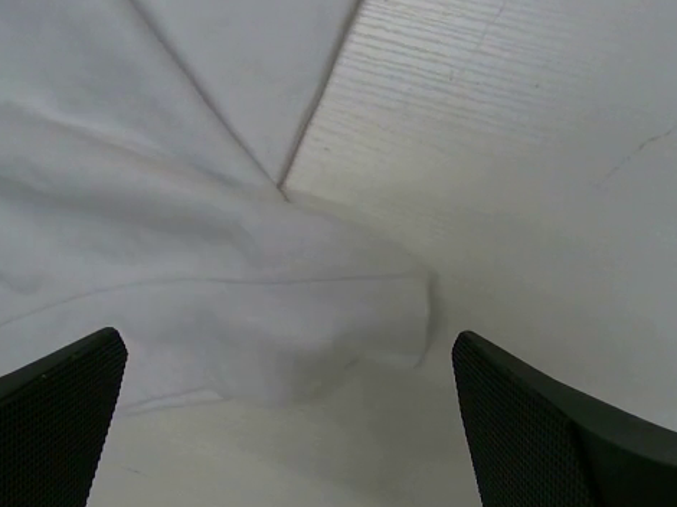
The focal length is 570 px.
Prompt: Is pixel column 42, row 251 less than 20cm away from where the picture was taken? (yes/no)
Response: No

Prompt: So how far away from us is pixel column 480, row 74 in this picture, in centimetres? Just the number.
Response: 26.8

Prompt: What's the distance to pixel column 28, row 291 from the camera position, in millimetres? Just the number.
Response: 322

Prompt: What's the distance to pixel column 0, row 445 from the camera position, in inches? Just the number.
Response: 3.4

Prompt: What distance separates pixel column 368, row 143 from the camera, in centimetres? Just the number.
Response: 28.1

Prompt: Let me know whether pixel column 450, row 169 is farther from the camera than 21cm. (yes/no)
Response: Yes

